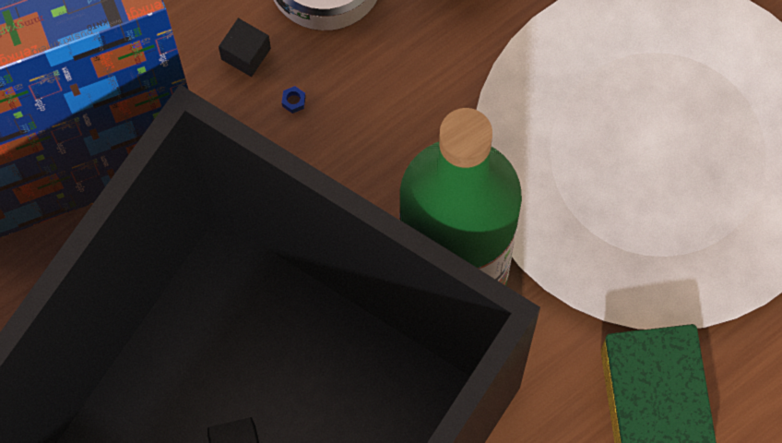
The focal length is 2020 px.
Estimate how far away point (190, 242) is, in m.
1.42
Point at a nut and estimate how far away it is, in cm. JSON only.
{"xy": [290, 93], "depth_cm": 146.8}
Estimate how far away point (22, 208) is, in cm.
140.5
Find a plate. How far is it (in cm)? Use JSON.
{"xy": [645, 156], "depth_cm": 145.4}
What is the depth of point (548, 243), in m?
1.43
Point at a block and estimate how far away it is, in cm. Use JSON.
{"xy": [244, 47], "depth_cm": 145.7}
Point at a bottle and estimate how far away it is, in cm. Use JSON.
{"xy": [465, 194], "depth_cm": 120.1}
